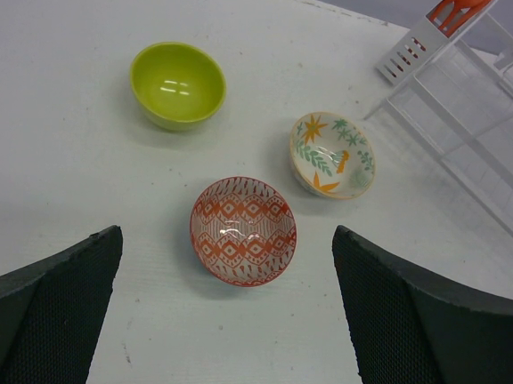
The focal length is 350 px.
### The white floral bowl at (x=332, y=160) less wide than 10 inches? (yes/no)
yes

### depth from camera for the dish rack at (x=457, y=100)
roughly 24.7 inches

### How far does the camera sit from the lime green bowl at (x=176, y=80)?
roughly 17.2 inches

